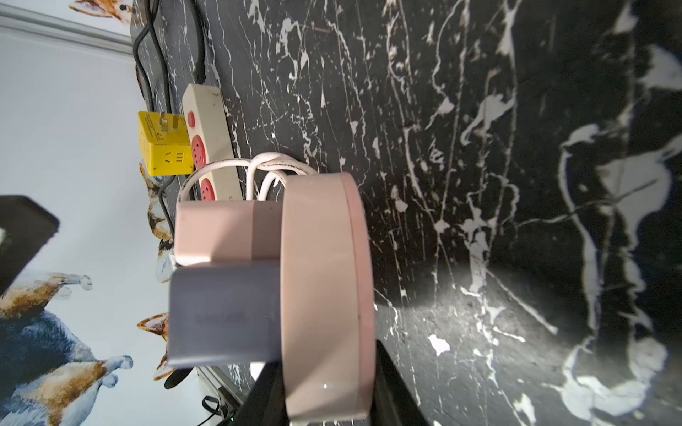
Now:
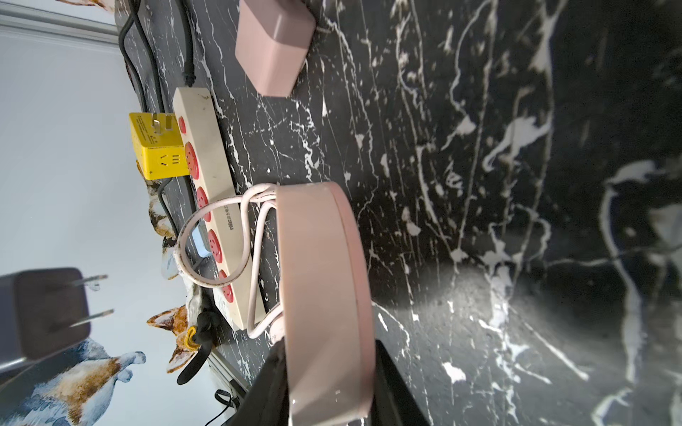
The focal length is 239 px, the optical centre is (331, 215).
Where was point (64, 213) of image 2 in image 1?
[63, 211]
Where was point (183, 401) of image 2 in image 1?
[168, 409]
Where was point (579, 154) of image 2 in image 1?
[539, 123]
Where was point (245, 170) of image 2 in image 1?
hidden
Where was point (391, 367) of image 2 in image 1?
on the gripper
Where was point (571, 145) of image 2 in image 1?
[532, 115]
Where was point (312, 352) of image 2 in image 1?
moved
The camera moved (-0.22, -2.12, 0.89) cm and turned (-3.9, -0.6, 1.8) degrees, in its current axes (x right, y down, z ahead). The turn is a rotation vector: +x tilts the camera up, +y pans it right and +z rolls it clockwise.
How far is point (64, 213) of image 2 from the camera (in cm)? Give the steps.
Match in image 1: (63, 211)
Lens distortion: small
Corrected for the turn = (63, 211) rotated by (3.9, 0.6, -1.8) degrees = (68, 203)
Parallax in y = 203 − 213 = -10 px
Pixels from centre = 203 − 215 = -12 px
Depth = (focal length × move down − pixels from centre × move ahead) ÷ parallax = (239 × (-2.12) − (-12) × 0.89) ÷ (-10) = (-506.68 − (-10.68)) ÷ (-10) = -496 ÷ (-10) = 49.6 cm
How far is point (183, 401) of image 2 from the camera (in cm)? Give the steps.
Match in image 1: (168, 409)
Lens distortion: small, but non-square pixels can throw off triangulation
Depth ≈ 61.4 cm
